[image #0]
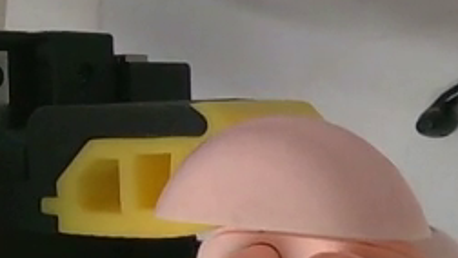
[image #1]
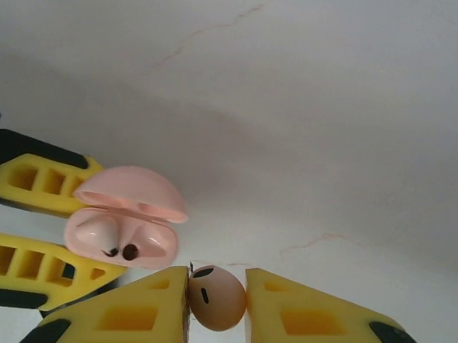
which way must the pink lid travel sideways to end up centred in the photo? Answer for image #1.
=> Right
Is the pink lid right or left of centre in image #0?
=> Right
